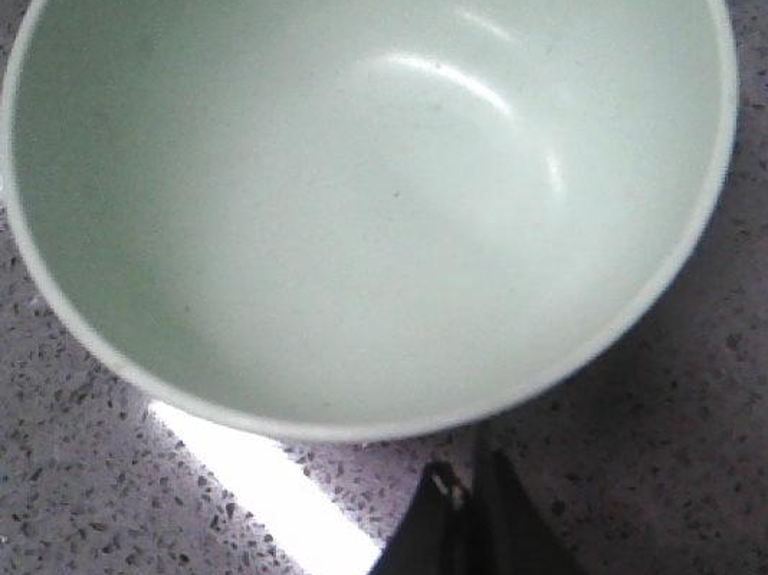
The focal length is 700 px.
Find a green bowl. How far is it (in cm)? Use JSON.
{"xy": [360, 194], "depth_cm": 17.6}
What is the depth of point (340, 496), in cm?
15.8
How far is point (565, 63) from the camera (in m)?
0.168
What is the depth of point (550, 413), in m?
0.160
